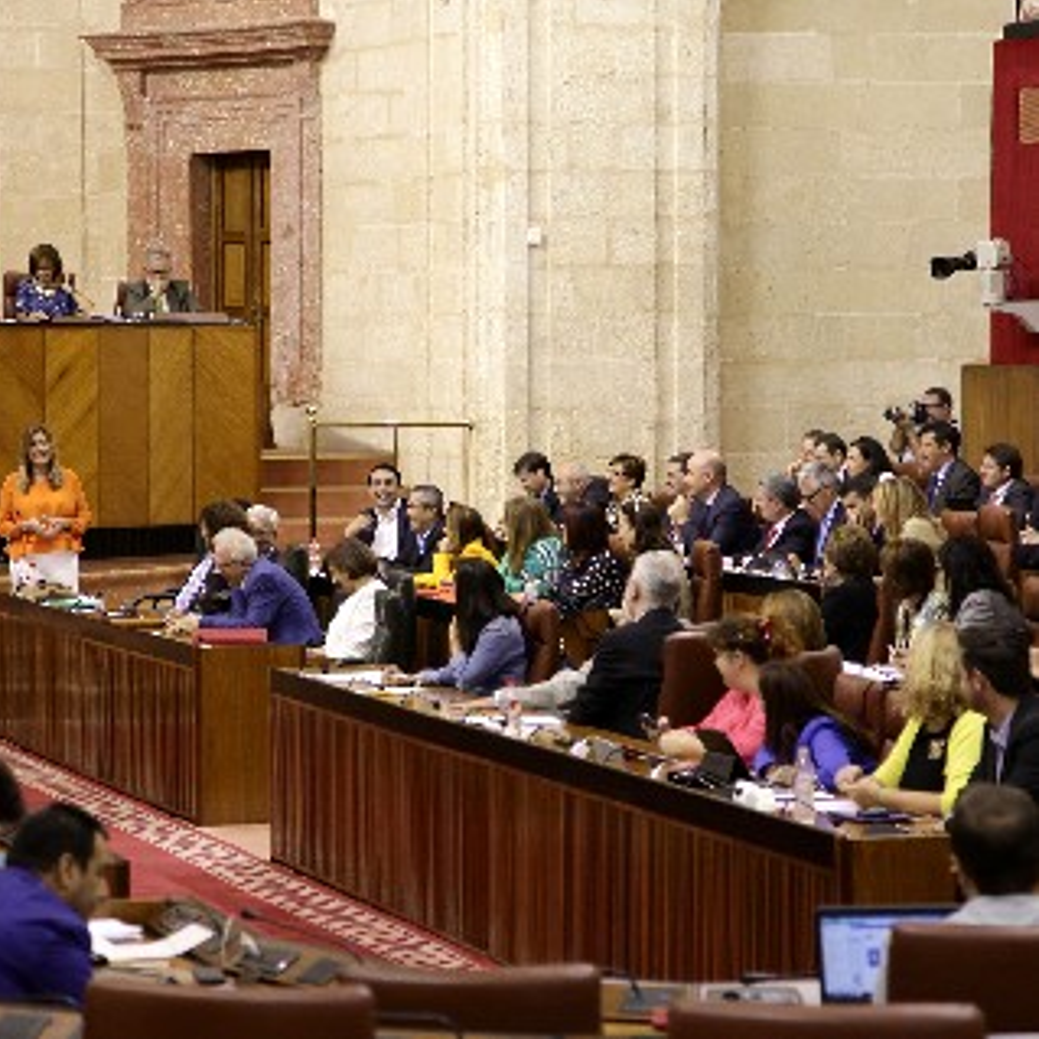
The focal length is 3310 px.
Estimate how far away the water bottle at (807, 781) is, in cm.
824.2
